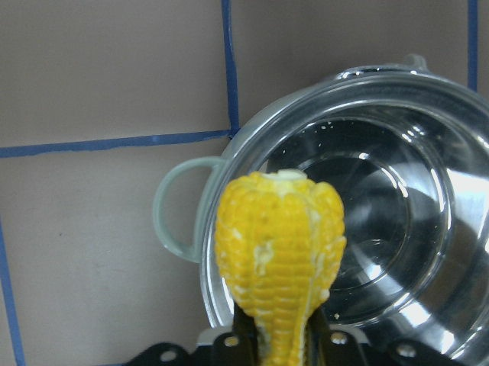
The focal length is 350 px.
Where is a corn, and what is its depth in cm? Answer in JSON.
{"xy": [280, 242], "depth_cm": 12.6}
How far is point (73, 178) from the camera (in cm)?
35.0
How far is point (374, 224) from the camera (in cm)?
33.6
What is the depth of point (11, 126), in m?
0.339
